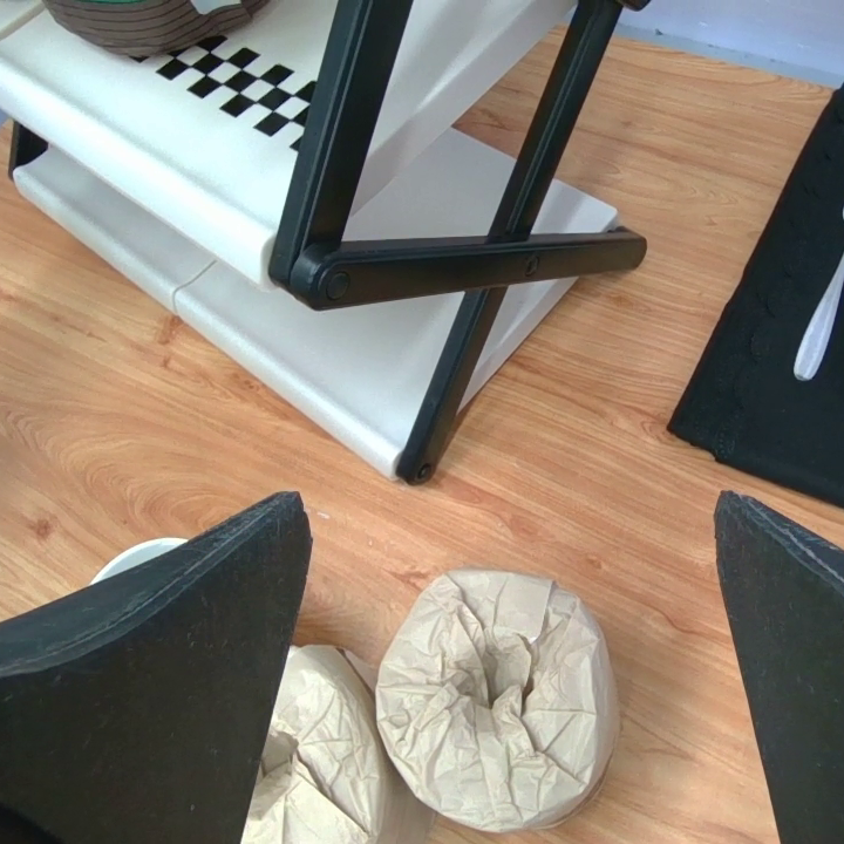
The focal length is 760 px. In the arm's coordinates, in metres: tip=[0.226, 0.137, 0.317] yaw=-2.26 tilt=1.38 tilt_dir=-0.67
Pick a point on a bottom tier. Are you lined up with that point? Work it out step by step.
Bottom tier: at (347, 361)
Spot straight below the gripper: (560, 676)
Offset right in the image ≈ -0.142 m
Offset up in the image ≈ 0.223 m
Image right, in the arm's axes = (cos(yaw), sin(yaw)) = (cos(-2.26), sin(-2.26)) = (-0.636, -0.772)
Image up, in the arm's axes = (-sin(yaw), cos(yaw)) = (0.772, -0.636)
Move = offset right × image right + offset up × image up = -0.142 × (-0.636, -0.772) + 0.223 × (0.772, -0.636) = (0.262, -0.032) m
Goal = tip + move = (0.226, 0.137) + (0.262, -0.032) = (0.488, 0.105) m
Length of the move = √(0.262² + (-0.032)²) = 0.264 m
Lined up (within 0.02 m)? 0.264 ≥ 0.02, so no
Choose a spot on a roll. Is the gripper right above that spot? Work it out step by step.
Roll: at (498, 710)
Spot straight below the gripper: (560, 676)
Offset right in the image ≈ -0.026 m
Offset up in the image ≈ -0.012 m
Image right, in the arm's axes = (cos(yaw), sin(yaw)) = (cos(-2.26), sin(-2.26)) = (-0.636, -0.772)
Image up, in the arm's axes = (-sin(yaw), cos(yaw)) = (0.772, -0.636)
Move = offset right × image right + offset up × image up = -0.026 × (-0.636, -0.772) + (-0.012) × (0.772, -0.636) = (0.007, 0.028) m
Goal = tip + move = (0.226, 0.137) + (0.007, 0.028) = (0.233, 0.165) m
Length of the move = √(0.007² + 0.028²) = 0.029 m
Lined up (within 0.02 m)? 0.029 ≥ 0.02, so no
